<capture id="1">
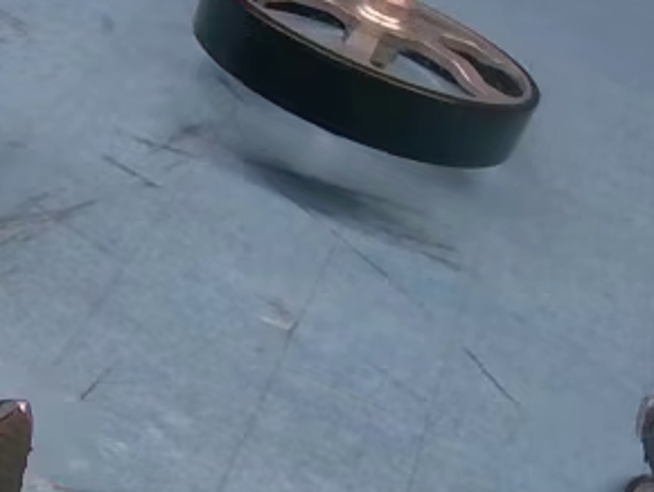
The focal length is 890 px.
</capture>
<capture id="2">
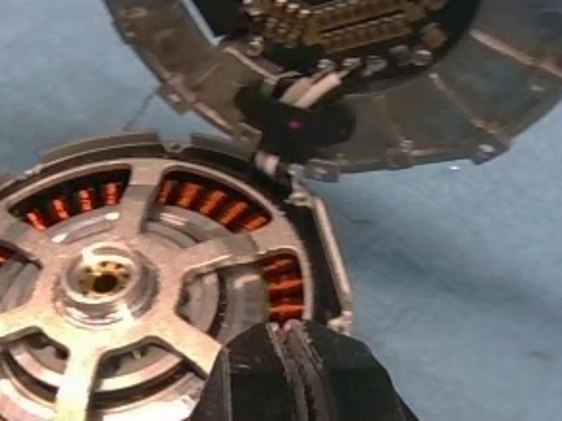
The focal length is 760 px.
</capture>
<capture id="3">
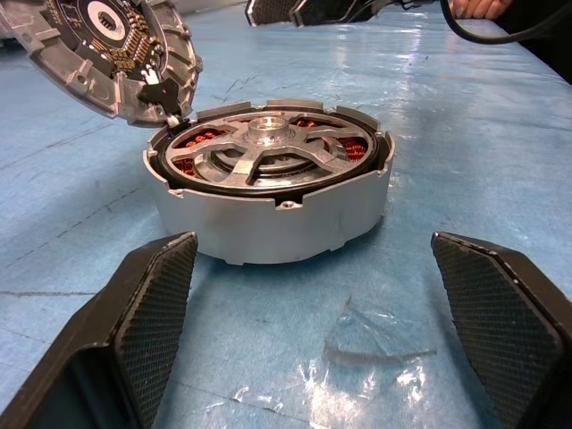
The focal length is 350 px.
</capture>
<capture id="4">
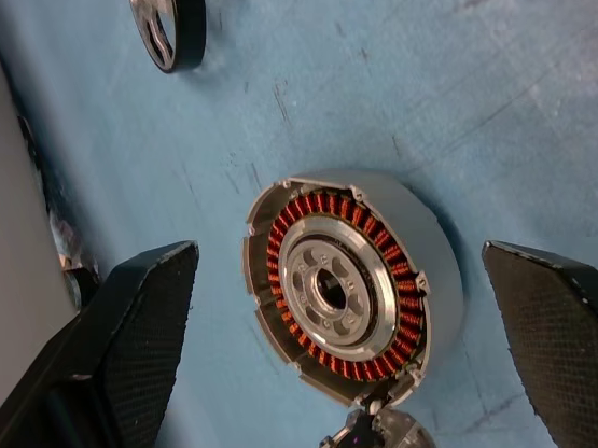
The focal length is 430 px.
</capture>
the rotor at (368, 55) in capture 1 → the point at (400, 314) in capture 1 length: 57 mm.
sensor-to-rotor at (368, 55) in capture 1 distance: 201 mm.
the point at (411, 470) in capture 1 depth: 171 mm.
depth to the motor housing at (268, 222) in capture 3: 103 mm.
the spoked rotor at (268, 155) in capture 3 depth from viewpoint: 126 mm.
